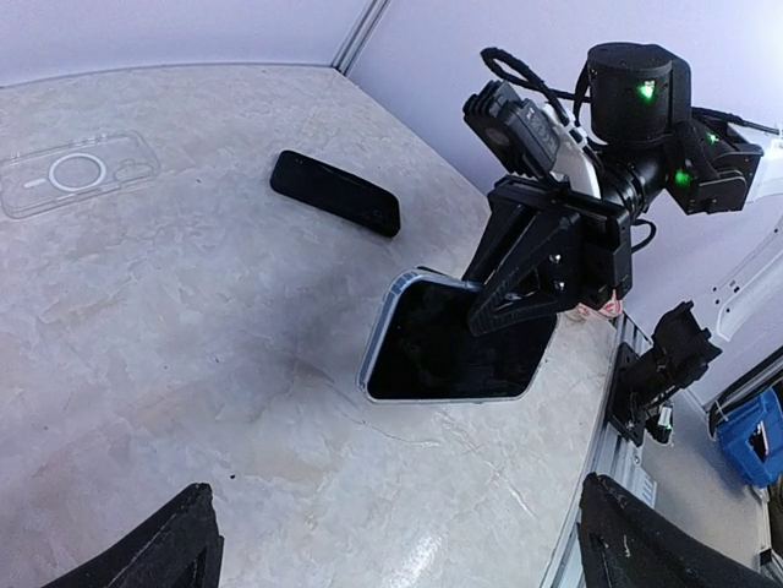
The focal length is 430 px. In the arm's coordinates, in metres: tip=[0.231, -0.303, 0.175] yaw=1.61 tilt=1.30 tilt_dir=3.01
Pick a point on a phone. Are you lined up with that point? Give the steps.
Phone: pixel (302, 178)
Going straight down, the gripper lands at: (248, 577)
Gap right in the image: about -0.022 m (as if seen from straight overhead; perspective puts the point's pixel right of the landing spot)
Gap up in the image: about 0.378 m
Image right, in the arm's axes = (cos(yaw), sin(yaw)) = (cos(1.61), sin(1.61)) = (-0.039, 0.999)
Image up, in the arm's axes = (-sin(yaw), cos(yaw)) = (-0.999, -0.039)
Move = gap right * image right + gap up * image up = -0.022 * (-0.039, 0.999) + 0.378 * (-0.999, -0.039) = (-0.377, -0.037) m
New position = tip + move = (0.231, -0.303) + (-0.377, -0.037) = (-0.146, -0.340) m
Distance to move = sqrt((-0.377)^2 + (-0.037)^2) = 0.379 m
Lined up (within 0.02 m)? 0.379 >= 0.02, so no
